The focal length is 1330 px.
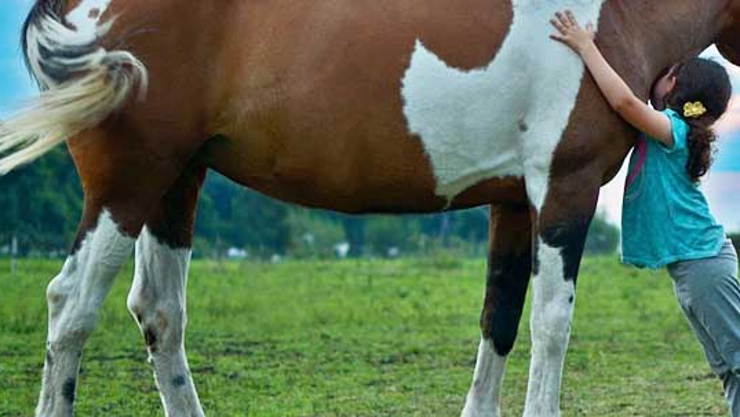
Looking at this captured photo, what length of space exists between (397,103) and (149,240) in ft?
4.37

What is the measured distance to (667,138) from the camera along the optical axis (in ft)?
18.6

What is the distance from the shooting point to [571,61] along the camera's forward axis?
5616 mm

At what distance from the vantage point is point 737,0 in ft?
20.9

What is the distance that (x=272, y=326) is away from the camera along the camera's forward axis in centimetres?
1461

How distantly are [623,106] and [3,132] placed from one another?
2.56 m

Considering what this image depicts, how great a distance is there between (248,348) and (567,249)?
23.6ft

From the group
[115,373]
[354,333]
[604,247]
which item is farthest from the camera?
[604,247]

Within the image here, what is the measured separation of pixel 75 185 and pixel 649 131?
34.3 meters

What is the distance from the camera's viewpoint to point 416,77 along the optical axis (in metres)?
5.48

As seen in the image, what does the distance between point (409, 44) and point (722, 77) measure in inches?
58.2

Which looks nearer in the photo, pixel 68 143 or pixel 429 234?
pixel 68 143

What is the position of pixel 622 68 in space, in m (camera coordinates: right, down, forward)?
(1.11, -0.62, 5.81)

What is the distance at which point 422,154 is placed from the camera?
5.52 meters

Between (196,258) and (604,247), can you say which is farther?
(604,247)

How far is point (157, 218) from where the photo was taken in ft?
19.6

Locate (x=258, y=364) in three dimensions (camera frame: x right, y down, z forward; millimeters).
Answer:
(-936, 1307, 11180)

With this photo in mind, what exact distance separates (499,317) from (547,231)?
675 millimetres

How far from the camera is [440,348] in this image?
1241 centimetres

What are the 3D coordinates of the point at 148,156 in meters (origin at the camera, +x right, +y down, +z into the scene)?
(-0.90, -0.21, 5.38)

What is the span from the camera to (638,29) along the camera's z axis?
604cm

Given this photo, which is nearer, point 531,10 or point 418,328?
point 531,10

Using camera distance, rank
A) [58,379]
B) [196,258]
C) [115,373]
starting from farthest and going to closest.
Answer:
[196,258]
[115,373]
[58,379]
